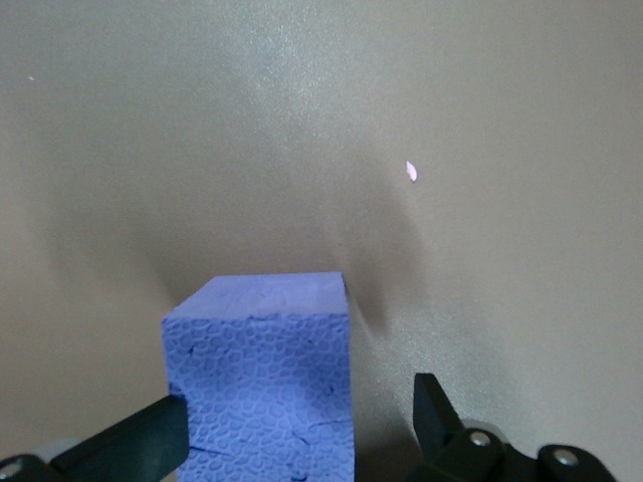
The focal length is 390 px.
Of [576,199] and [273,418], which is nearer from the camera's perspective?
[273,418]

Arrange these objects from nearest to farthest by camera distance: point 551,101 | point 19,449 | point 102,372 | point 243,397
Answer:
point 19,449 → point 243,397 → point 551,101 → point 102,372

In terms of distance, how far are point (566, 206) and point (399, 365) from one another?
0.343 feet

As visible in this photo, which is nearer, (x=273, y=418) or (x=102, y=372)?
(x=273, y=418)

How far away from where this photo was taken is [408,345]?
0.602 ft

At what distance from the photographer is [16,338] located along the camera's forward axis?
0.187 metres

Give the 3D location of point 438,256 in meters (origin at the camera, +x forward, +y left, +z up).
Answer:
(0.177, -0.052, -0.005)

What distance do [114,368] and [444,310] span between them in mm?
161

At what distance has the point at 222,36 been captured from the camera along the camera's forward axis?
166 mm

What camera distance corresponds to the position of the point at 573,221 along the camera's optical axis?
6.84 inches

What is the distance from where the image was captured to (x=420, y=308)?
0.594ft

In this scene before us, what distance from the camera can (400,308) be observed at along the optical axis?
0.181 meters

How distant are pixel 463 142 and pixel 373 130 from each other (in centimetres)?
4.0

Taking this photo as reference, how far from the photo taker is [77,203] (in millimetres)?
177

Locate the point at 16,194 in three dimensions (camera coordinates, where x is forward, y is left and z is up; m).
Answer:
(0.177, 0.142, 0.024)

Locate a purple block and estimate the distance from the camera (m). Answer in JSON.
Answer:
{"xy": [267, 377], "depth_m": 0.122}

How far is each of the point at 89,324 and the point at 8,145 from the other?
3.52 inches

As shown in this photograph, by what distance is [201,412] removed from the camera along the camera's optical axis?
12.3cm
